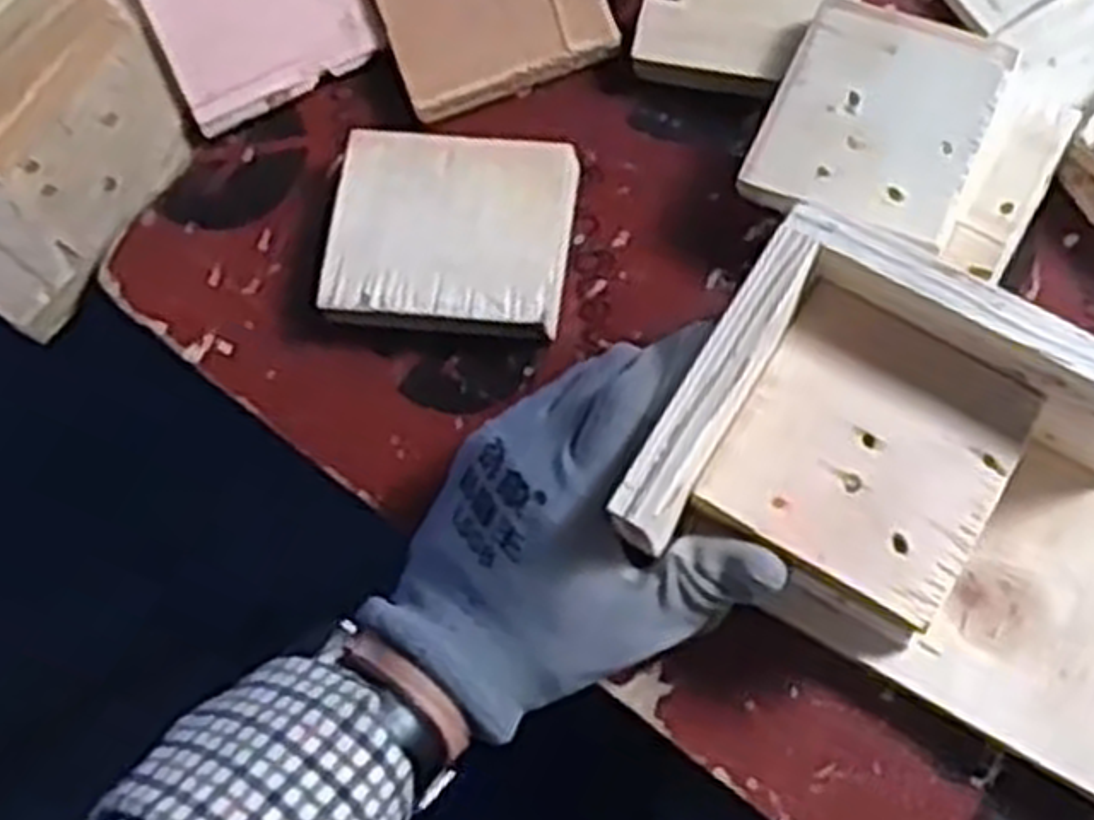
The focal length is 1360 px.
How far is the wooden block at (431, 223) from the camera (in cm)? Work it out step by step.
Endpoints: (325, 235), (572, 235)
True size ≈ 9.9 cm
Apparent size = 572 − 325 = 247 px
Depth = focal length × true size / apparent size = 1360 × 9.9 / 247 = 54.5 cm
